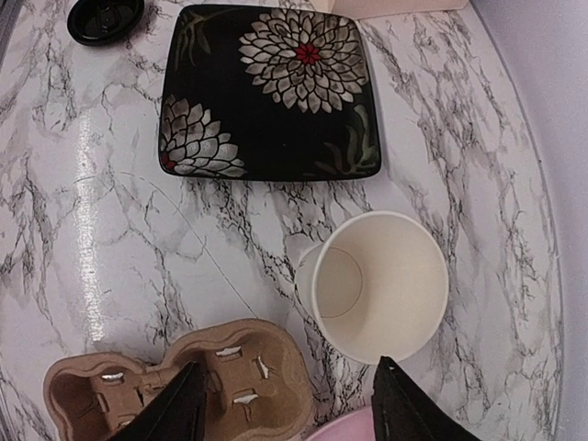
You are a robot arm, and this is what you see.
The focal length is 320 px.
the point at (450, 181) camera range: 31.7 cm
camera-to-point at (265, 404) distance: 23.2 cm
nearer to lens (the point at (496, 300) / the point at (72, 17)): the point at (72, 17)
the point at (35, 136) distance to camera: 24.0 cm
